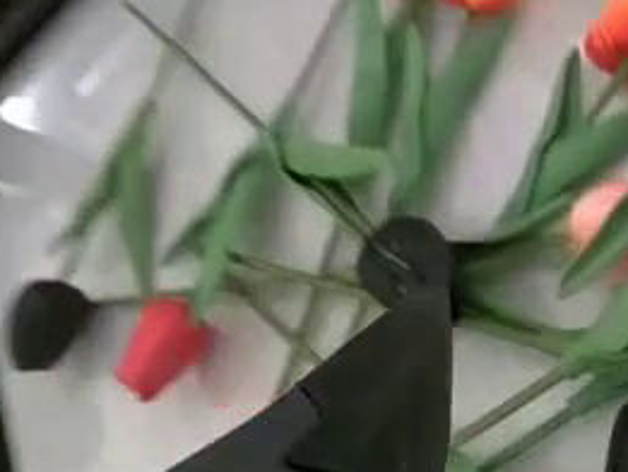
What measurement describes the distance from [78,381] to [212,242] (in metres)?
0.117

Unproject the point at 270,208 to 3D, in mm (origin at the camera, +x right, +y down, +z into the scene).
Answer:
(-19, -14, 391)

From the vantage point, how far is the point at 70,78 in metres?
0.550

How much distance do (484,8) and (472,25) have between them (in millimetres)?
11

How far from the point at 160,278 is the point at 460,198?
17.8cm

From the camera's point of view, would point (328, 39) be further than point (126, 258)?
No

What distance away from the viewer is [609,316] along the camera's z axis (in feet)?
0.762

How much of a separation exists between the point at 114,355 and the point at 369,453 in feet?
1.259

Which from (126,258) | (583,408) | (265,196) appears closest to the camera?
(583,408)

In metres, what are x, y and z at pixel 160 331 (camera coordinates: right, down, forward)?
(-0.065, 0.041, 0.375)

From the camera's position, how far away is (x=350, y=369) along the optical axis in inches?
3.15

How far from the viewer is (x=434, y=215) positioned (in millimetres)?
326

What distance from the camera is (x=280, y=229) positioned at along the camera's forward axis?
1.255 feet

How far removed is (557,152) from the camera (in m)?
0.279

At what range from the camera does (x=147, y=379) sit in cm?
37.5

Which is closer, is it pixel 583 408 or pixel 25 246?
pixel 583 408

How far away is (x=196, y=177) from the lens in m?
0.436

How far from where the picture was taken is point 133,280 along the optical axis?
1.447 ft

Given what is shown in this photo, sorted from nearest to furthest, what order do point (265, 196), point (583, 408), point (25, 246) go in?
1. point (583, 408)
2. point (265, 196)
3. point (25, 246)

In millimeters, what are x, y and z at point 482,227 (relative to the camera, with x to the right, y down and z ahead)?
(67, -3, 309)

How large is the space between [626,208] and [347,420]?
0.639 feet

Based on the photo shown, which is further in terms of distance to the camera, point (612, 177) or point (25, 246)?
point (25, 246)

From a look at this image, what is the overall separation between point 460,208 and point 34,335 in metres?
0.227
